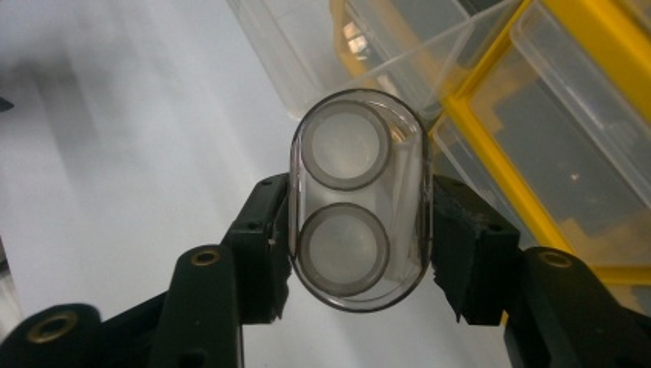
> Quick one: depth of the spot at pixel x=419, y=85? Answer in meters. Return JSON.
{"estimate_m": 0.177}
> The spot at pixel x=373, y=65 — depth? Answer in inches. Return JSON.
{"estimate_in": 11.6}
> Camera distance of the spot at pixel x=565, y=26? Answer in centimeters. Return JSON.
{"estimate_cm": 11.8}
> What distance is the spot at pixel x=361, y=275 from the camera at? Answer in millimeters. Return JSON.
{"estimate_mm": 81}
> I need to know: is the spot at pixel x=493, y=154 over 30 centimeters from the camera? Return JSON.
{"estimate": false}
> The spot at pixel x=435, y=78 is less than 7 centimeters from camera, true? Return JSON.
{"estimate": false}
